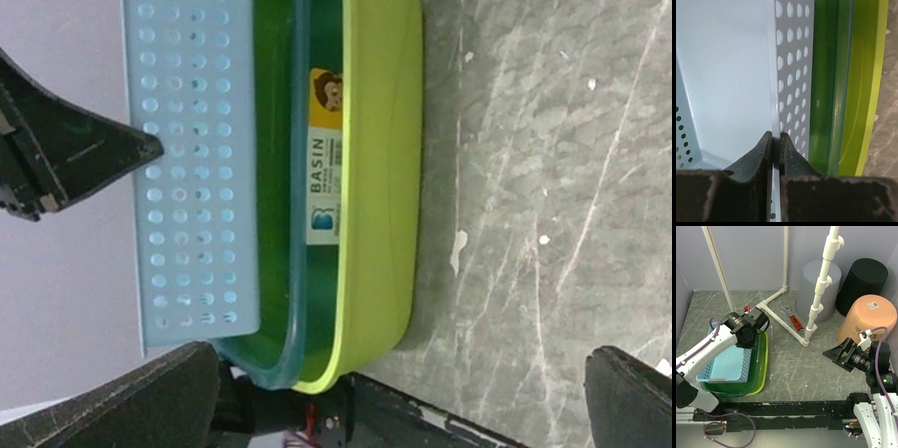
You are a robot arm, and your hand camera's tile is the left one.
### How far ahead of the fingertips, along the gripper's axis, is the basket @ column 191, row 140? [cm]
26.7 cm

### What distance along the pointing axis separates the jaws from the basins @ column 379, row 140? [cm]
27.8 cm

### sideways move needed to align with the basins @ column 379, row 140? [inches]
left 1.1 in

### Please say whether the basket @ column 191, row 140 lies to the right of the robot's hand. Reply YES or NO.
NO

